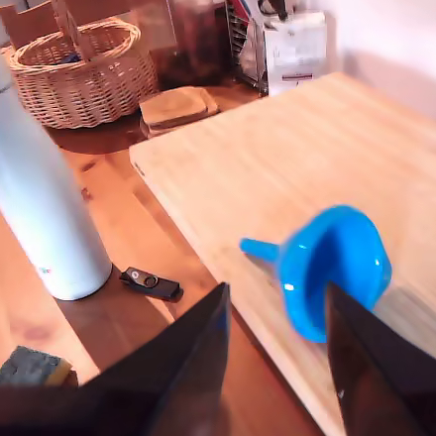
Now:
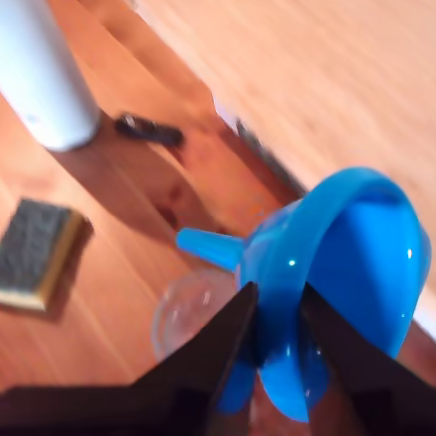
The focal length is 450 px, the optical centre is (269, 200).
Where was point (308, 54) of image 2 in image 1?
[281, 218]
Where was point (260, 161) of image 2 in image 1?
hidden
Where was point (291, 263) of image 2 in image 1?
moved
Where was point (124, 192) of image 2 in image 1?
[115, 344]
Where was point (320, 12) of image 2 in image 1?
[297, 182]
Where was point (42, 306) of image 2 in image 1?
out of view
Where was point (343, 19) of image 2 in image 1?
[316, 188]
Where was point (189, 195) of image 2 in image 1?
hidden
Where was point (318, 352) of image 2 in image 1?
on the gripper
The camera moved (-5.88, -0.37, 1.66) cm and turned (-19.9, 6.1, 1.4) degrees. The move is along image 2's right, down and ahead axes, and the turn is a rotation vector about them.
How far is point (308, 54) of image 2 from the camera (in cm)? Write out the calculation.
Match in image 1: (281, 218)
Lens distortion: small
With the camera's turn undone = (281, 218) rotated by (19.9, -6.1, -1.4) degrees = (230, 57)
Shift in x = 230 - 308 = -78 px
Pixels from centre = 230 - 269 = -39 px
Depth = (focal length · move right - pixels from centre · move ahead) / shift = (450 · (-5.88) - (-39) · 1.66) / (-78) = (-2646 - (-64.74)) / (-78) = -2581.26 / (-78) = 33.1 cm
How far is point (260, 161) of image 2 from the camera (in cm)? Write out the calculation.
Match in image 1: hidden, so can't triangulate
Estimated depth ≈ 45.5 cm
